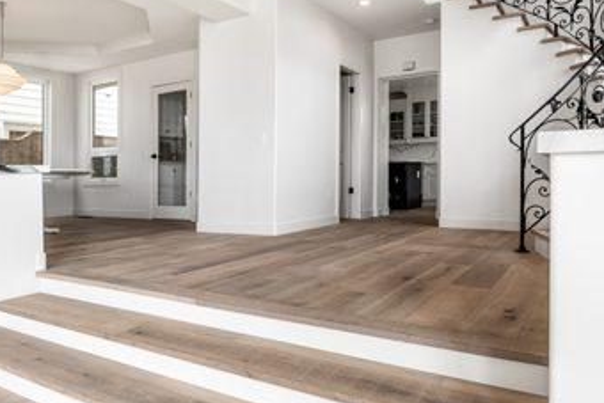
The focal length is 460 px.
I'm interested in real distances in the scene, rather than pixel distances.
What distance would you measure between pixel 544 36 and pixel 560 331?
16.1 ft

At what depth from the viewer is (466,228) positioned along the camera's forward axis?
561 centimetres

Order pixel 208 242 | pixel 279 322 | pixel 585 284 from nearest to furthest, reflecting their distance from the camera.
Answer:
pixel 585 284
pixel 279 322
pixel 208 242

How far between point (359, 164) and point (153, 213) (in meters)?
3.40

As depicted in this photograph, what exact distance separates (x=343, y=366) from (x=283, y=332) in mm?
351

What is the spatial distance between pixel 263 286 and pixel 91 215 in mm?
6662

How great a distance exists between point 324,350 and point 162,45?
19.3 feet

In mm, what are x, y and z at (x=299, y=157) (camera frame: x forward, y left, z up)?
(5325, 36, 526)

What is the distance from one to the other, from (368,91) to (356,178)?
53.7 inches

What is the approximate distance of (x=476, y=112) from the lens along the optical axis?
543 cm

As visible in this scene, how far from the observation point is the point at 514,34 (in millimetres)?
5156

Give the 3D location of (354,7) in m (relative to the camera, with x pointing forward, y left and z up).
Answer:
(5.65, -0.65, 2.43)

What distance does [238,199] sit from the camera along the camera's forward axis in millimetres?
5170

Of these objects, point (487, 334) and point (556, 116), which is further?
point (556, 116)

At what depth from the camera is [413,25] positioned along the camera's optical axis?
251 inches

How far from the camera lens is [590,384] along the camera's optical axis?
112 cm

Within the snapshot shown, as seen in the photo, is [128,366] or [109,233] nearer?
[128,366]

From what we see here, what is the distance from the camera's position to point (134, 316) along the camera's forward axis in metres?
2.52

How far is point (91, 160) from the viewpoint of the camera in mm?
8130

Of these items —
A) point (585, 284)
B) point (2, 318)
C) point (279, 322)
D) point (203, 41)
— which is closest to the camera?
point (585, 284)

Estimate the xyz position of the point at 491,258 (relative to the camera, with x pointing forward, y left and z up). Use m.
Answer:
(3.58, -1.41, -0.41)

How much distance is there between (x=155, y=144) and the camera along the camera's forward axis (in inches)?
289

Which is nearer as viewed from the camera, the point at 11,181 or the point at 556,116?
the point at 11,181
